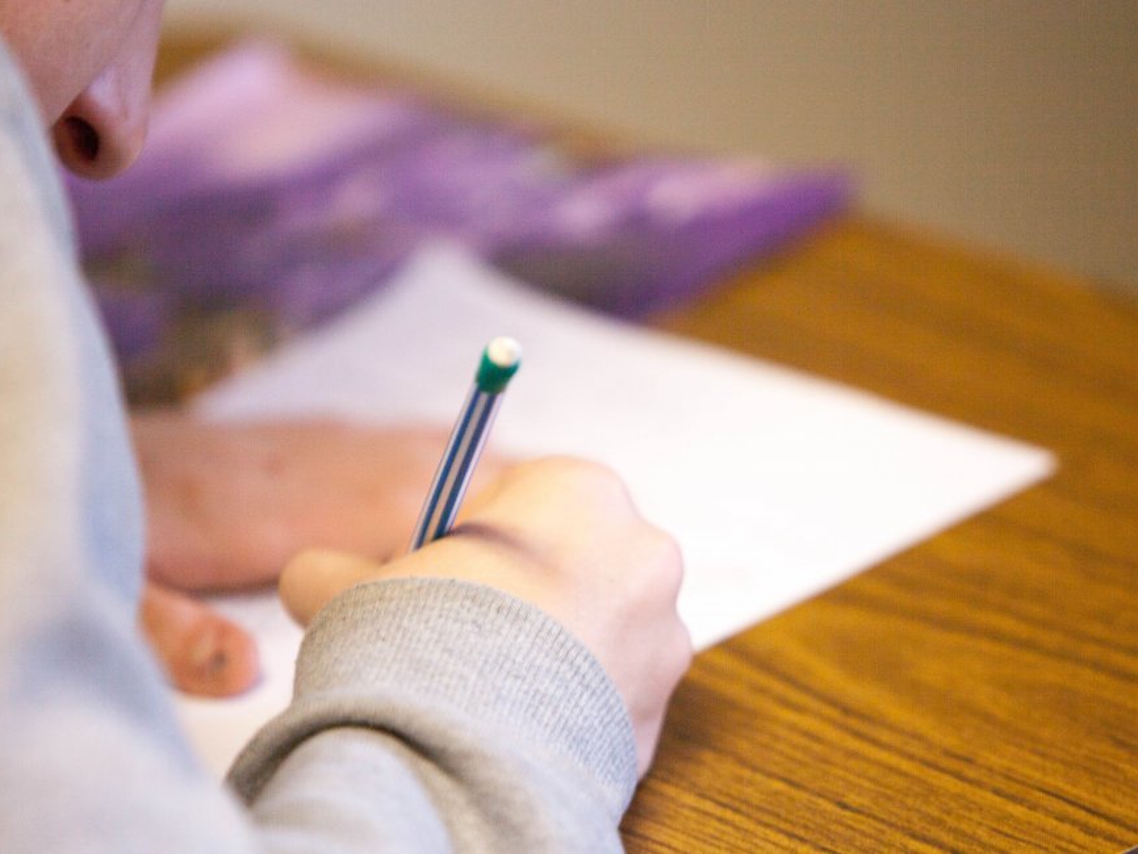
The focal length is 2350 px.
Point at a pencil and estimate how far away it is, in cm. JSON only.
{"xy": [465, 442], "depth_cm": 53.9}
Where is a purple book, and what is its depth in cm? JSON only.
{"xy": [371, 195], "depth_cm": 92.0}
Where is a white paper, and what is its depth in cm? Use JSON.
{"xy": [640, 417], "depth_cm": 72.8}
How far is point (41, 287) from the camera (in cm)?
43.7
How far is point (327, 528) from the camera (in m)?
0.656
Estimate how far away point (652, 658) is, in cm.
55.3
